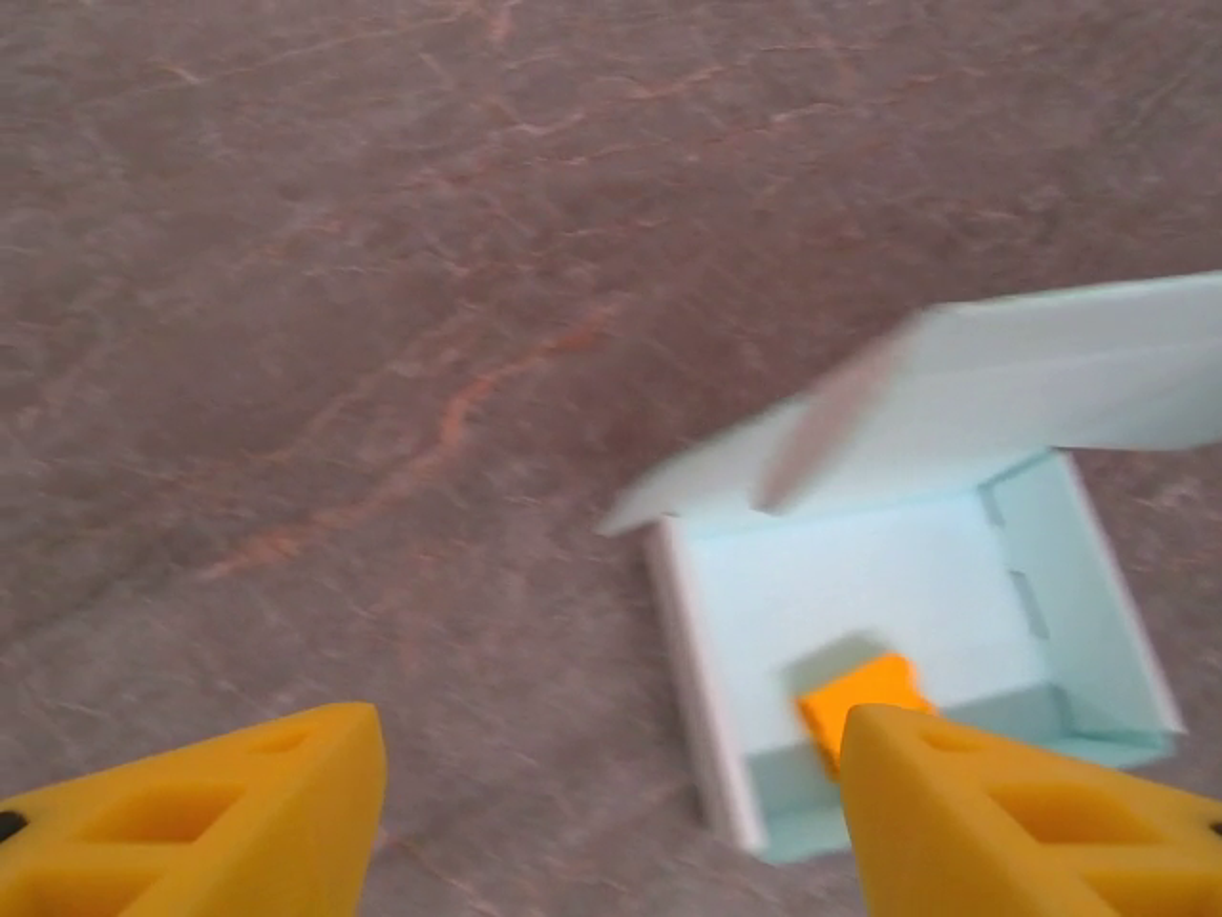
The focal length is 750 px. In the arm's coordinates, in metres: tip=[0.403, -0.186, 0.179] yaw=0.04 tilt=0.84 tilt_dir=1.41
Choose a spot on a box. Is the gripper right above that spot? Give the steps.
Box: pixel (898, 574)
Spot straight below the gripper: (511, 745)
Gap right in the picture: about 0.148 m
Gap up in the picture: about 0.060 m
Picture right, in the arm's axes = (cos(yaw), sin(yaw)) = (cos(0.04), sin(0.04)) = (0.999, 0.040)
Picture up, in the arm's axes = (-sin(yaw), cos(yaw)) = (-0.040, 0.999)
Move = gap right * picture right + gap up * picture up = 0.148 * (0.999, 0.040) + 0.060 * (-0.040, 0.999) = (0.145, 0.066) m
Goal = tip + move = (0.403, -0.186) + (0.145, 0.066) = (0.548, -0.120) m
Distance to move = sqrt(0.145^2 + 0.066^2) = 0.159 m
Lined up (within 0.02 m)? 0.159 >= 0.02, so no
